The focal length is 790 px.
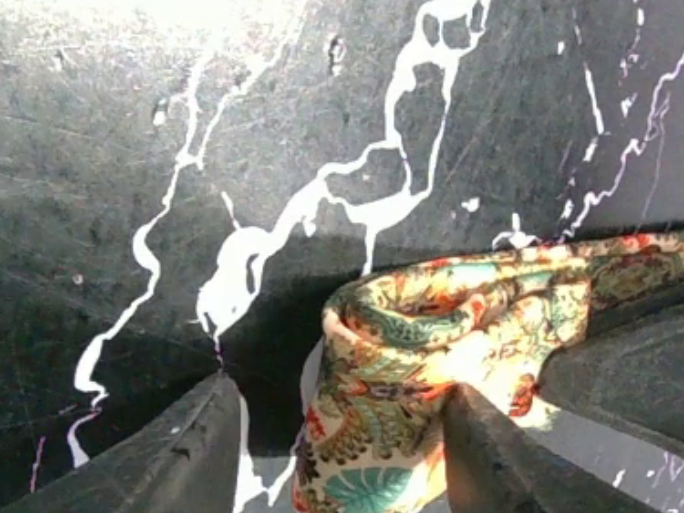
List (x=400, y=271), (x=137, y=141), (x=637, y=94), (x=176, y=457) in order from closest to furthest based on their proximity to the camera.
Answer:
1. (x=176, y=457)
2. (x=137, y=141)
3. (x=400, y=271)
4. (x=637, y=94)

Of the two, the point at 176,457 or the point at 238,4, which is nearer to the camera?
the point at 176,457

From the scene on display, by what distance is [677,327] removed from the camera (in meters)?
0.164

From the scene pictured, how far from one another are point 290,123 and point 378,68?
0.068 feet

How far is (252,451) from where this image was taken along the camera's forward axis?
0.158 meters

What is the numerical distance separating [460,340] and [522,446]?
0.045m

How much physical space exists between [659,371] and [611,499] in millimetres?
89

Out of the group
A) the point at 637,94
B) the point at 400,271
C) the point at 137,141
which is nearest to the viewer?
the point at 137,141

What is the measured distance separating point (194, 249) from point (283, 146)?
0.079 feet

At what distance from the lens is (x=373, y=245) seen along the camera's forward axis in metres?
0.160

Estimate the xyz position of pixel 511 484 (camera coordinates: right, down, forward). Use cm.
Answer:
(2.0, 2.7, 9.2)

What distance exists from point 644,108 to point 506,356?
7.8 cm

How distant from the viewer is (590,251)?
0.191m

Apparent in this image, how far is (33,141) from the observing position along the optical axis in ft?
0.388

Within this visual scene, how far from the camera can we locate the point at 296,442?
0.164 m

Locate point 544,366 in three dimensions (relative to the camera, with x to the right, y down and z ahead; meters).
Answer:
(0.046, 0.025, 0.177)

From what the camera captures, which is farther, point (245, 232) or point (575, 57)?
point (575, 57)

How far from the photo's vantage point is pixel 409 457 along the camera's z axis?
0.146 meters

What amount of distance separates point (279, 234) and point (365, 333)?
0.079 feet

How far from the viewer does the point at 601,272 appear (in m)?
0.191

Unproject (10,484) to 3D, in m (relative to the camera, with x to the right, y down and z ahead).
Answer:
(-0.056, 0.038, 0.131)

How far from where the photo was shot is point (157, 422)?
11.8 centimetres

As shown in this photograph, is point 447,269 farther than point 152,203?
Yes
